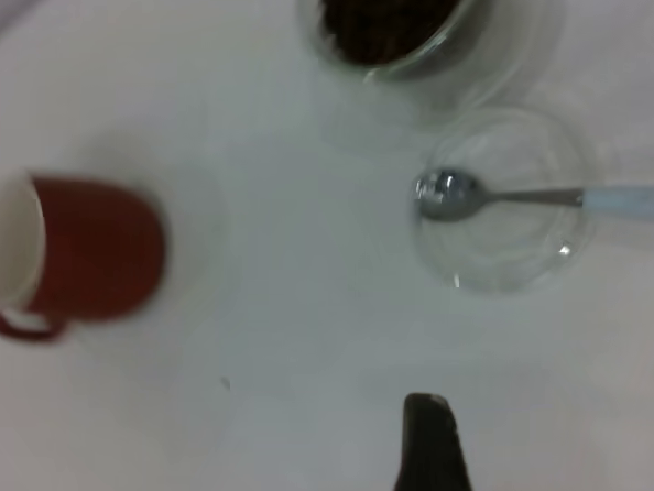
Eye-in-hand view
Operator: Please tell me the depth of the point at column 427, row 338 as seen from the camera.
Robot: 33.1cm.
Operator: camera to the point at column 596, row 116 distance pls
Robot: 29.9cm.
Operator: Camera-to-point at column 381, row 352 range?
Robot: 34.5cm.
Operator: how about the point at column 381, row 29, is it farther than 10cm from the camera
Robot: Yes.
Operator: What is the distance between the point at column 582, row 449 and the point at column 427, row 338, measured point to point?
Robot: 8.4cm.
